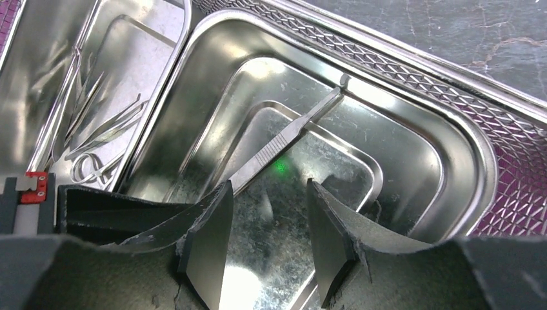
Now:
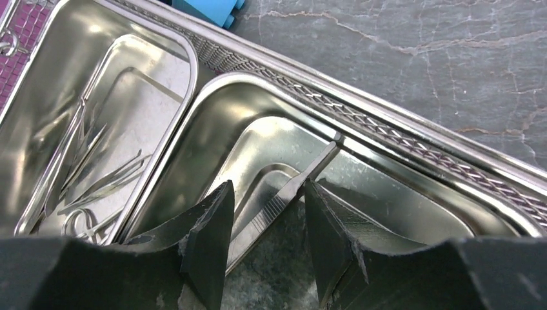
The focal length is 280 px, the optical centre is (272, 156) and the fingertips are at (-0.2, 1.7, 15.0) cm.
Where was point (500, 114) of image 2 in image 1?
[469, 47]
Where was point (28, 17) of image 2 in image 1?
out of view
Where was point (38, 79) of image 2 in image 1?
[30, 28]
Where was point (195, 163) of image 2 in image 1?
[191, 104]
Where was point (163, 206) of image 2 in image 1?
[163, 145]
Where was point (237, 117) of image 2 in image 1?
[230, 58]
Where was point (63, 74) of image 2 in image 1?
[54, 23]
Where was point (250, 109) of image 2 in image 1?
[242, 49]
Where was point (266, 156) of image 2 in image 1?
[259, 96]
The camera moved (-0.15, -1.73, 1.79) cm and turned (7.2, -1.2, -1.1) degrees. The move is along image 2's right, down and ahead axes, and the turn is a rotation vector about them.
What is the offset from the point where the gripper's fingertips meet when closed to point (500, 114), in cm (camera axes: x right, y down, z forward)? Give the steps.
In image 1: (469, 47)
Lens distortion: small
Without the rotation = (469, 47) rotated by (-7.2, 1.2, 1.1) degrees = (472, 88)
Parallax in x = 472 - 500 = -28 px
Pixels from centre = 472 - 272 = 200 px
Depth = (focal length · move right - pixels from centre · move ahead) / parallax = (280 · (-0.15) - 200 · 1.79) / (-28) = (-42 - 358) / (-28) = -400 / (-28) = 14.3 cm
Right of the camera ≈ 11.8 cm
Down from the camera ≈ -2.1 cm
Offset = (right, down, depth) - fingertips = (11.8, -2.1, 14.3) - (-0.2, 1.7, 15.0) = (12.0, -3.8, -0.7) cm
Would closing now pinch that exact spot? no
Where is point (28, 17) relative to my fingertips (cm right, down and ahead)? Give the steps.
In image 1: out of view, so can't triangulate
Depth ≈ 19.9 cm
Right of the camera ≈ -17.5 cm
Down from the camera ≈ -9.9 cm
Offset = (right, down, depth) - fingertips = (-17.5, -9.9, 19.9) - (-0.2, 1.7, 15.0) = (-17.3, -11.6, 4.9) cm
Would closing now pinch that exact spot? no
